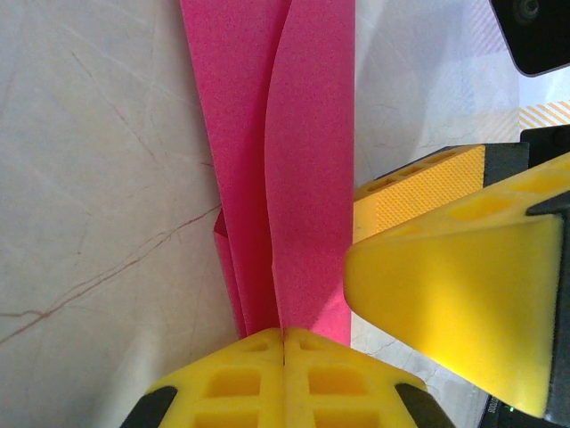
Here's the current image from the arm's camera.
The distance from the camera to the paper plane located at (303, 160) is 0.09 m.
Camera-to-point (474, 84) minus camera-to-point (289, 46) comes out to 0.19 m.
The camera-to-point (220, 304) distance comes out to 0.09 m.
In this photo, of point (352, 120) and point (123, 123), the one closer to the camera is point (123, 123).
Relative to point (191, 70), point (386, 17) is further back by 0.07 m.
